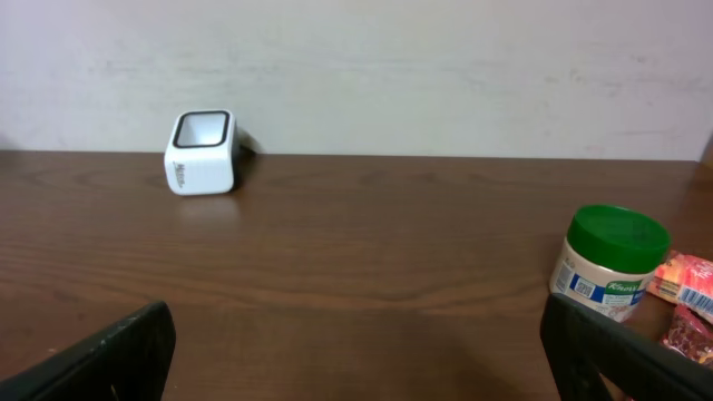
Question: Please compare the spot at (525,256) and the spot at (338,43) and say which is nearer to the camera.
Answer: spot at (525,256)

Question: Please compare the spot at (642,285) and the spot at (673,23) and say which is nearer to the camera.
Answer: spot at (642,285)

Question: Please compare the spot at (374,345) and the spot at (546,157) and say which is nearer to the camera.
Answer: spot at (374,345)

